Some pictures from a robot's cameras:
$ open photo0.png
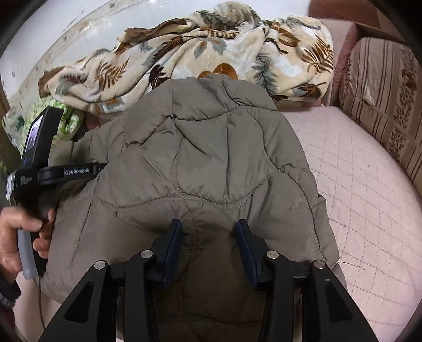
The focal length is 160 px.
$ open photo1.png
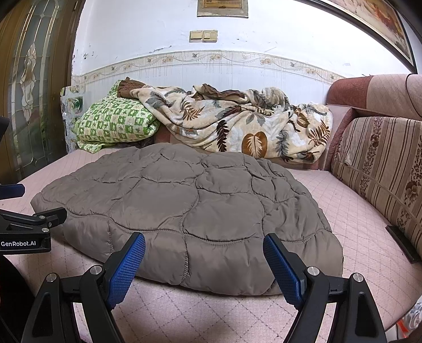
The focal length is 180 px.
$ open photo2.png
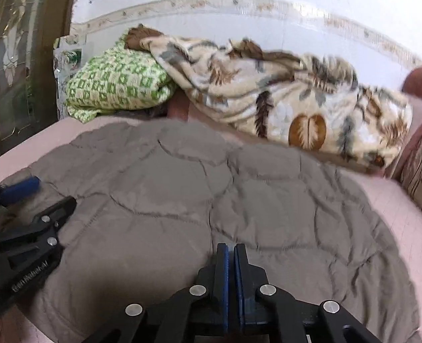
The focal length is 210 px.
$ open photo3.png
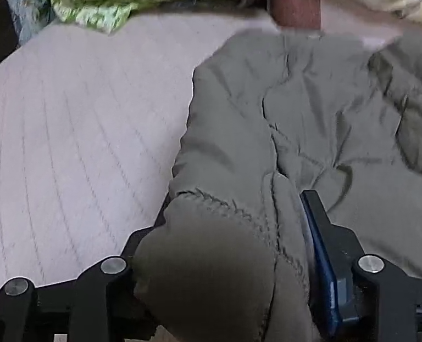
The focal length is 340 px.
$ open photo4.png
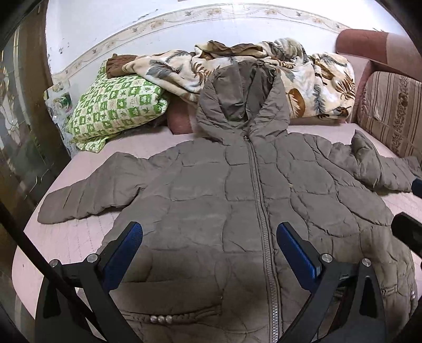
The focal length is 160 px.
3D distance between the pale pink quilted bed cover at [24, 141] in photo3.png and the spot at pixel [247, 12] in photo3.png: 19 inches.
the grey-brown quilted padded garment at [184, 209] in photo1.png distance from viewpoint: 8 inches.
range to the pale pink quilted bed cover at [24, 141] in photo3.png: 15 inches.
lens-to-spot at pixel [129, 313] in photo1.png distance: 6 inches.
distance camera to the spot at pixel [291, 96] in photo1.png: 37 inches.
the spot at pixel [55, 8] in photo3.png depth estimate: 24 inches.
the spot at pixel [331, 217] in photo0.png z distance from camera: 7 inches.
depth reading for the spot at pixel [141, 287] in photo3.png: 3 inches.
